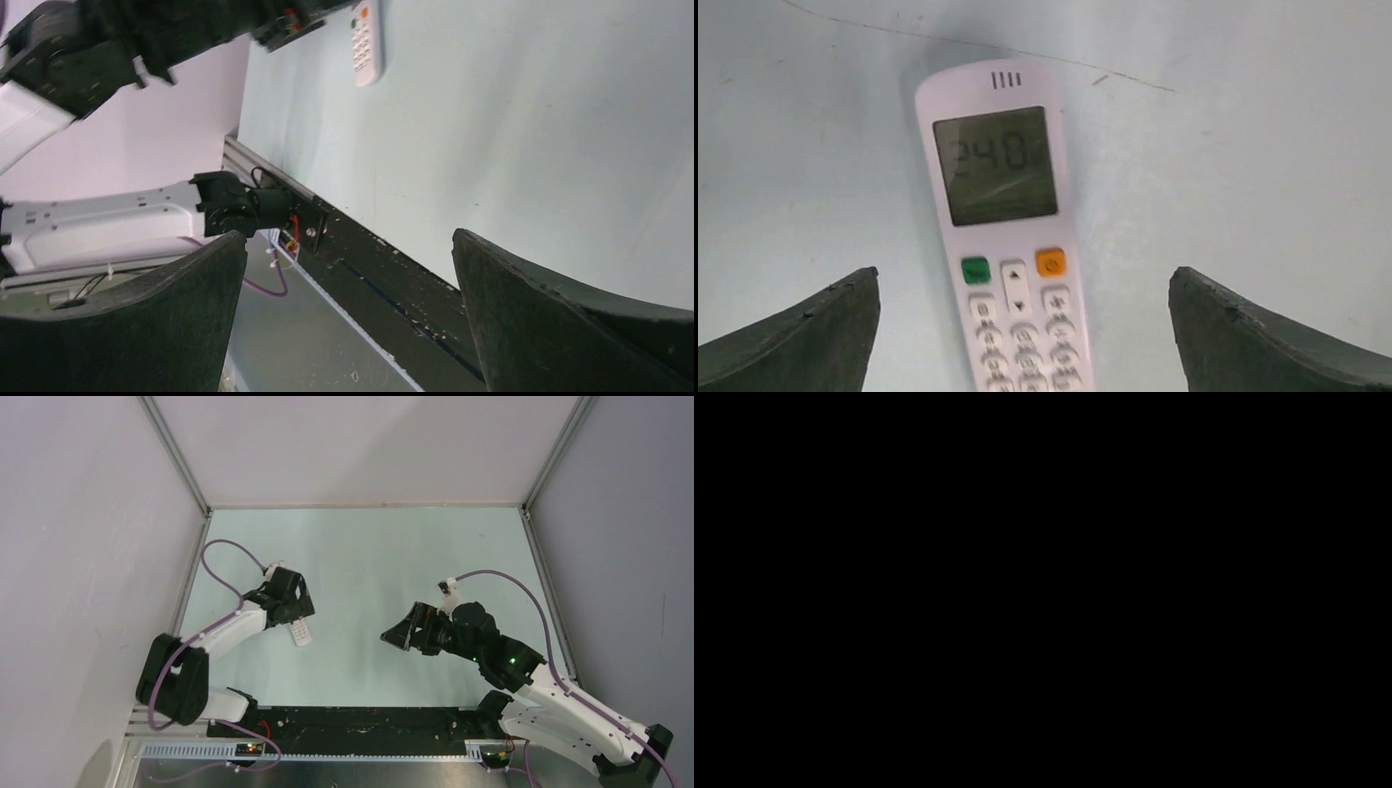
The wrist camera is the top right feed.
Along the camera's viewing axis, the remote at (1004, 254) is 17.1cm out.
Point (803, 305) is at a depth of 11.0cm.
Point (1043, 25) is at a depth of 17.7cm.
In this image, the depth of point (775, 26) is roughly 16.3cm.
